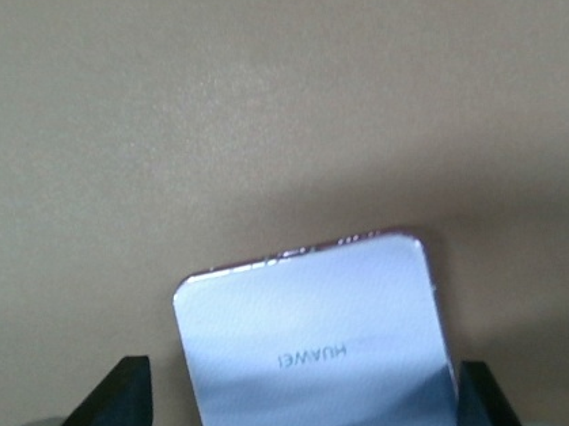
Relative to the camera, the phone @ (x=322, y=377) sits at a depth of one hundred fifty-four millimetres.
As the crow flies, the phone @ (x=322, y=377) to the point at (x=90, y=267) is eighty-four millimetres.
From the viewpoint of this photo, the point at (x=456, y=258) is one hundred fifty-nine millimetres away.
The point at (x=90, y=267) appears at a camera distance of one hundred eighty-one millimetres.
Of the point at (x=382, y=394) and the point at (x=126, y=171), the one sitting further away is the point at (x=126, y=171).
The distance between the camera and the point at (x=276, y=297) comes out to one hundred fifty-four millimetres.
The point at (x=230, y=162) appears at a camera distance of one hundred sixty-nine millimetres.
The depth at the point at (x=319, y=316) is one hundred fifty-two millimetres.
